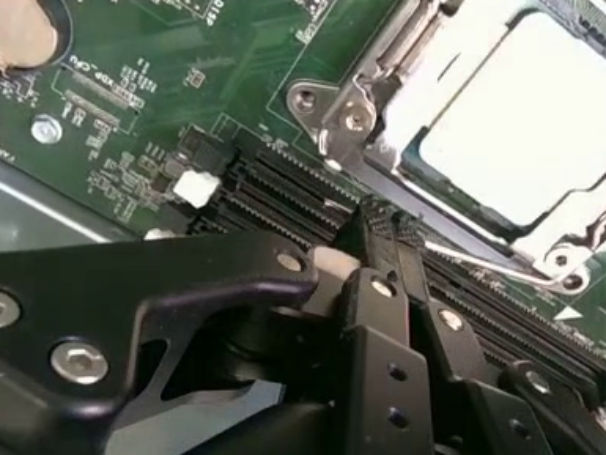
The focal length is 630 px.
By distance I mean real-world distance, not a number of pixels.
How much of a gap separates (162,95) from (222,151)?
0.025 meters

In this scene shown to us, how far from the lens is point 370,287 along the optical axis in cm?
11.8

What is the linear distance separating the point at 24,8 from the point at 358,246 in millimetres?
94

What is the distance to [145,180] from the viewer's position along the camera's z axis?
17.6 centimetres

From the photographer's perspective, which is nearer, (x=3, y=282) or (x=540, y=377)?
(x=3, y=282)

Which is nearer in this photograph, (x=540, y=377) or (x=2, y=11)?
(x=540, y=377)

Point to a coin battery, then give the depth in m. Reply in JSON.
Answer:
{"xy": [11, 22], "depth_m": 0.151}

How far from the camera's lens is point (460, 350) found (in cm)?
11.4

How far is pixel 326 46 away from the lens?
15.3 cm

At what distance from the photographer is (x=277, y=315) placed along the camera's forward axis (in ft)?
0.348

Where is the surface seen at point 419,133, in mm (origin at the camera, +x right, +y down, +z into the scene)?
(29, -23, 156)

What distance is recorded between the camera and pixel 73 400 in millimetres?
66

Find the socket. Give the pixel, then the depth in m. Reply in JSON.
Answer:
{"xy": [495, 266], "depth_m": 0.178}

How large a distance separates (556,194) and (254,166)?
78 millimetres

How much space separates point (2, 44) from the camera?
0.155m

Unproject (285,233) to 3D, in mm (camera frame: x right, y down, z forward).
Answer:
(-5, 2, 178)

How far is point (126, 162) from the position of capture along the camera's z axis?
0.174 m

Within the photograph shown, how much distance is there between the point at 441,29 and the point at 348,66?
2.4 centimetres

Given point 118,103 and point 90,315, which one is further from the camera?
point 118,103
